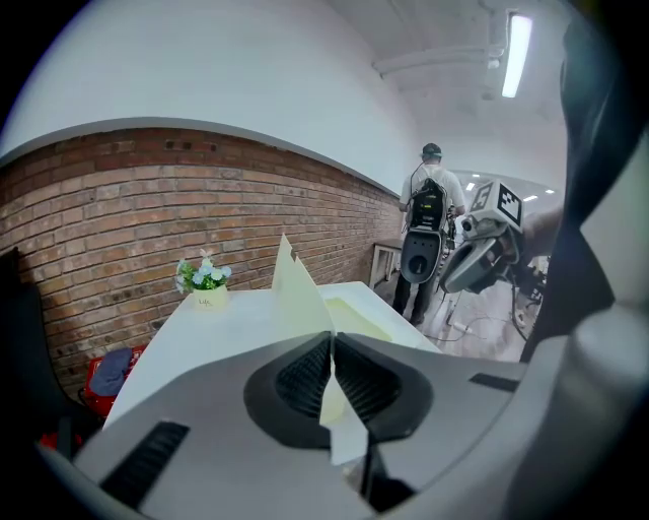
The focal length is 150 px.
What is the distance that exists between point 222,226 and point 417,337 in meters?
0.905

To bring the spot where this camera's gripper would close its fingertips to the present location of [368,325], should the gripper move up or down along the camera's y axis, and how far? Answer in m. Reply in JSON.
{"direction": "down", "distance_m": 0.135}

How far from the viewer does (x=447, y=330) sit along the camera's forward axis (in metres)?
1.391

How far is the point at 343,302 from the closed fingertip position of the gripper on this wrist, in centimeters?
40.5

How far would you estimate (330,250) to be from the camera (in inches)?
51.19

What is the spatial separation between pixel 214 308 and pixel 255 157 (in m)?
0.729

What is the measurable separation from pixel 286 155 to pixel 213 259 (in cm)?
70.3

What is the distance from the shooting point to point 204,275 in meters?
0.400

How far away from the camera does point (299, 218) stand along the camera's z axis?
98.6 centimetres

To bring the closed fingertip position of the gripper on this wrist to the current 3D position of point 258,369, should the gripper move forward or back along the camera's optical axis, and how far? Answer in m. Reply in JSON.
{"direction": "back", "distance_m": 0.050}

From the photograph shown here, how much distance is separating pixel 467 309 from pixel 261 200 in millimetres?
2823

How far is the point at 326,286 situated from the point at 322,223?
618mm

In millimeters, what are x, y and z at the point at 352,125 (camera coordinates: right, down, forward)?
(186, -1031, 947)

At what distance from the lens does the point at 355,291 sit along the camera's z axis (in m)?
0.663

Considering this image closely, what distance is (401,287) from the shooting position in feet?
4.775

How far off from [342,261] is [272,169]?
99.9 cm

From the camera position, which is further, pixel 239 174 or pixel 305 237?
pixel 305 237

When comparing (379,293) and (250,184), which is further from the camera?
(379,293)

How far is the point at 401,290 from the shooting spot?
146.5cm

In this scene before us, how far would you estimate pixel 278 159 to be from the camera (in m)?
0.761

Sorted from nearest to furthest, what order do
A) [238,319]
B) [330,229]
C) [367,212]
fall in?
[238,319], [330,229], [367,212]

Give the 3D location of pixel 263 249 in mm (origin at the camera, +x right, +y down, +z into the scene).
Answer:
(-372, -58, 836)

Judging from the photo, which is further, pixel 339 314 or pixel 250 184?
pixel 250 184

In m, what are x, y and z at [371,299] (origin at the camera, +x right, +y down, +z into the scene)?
(0.181, 0.165, 0.612)

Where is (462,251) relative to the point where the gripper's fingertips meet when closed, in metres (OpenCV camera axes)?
(0.224, -0.067, 0.103)

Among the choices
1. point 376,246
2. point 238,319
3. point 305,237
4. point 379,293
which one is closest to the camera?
point 238,319

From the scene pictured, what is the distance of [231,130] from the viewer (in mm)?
463
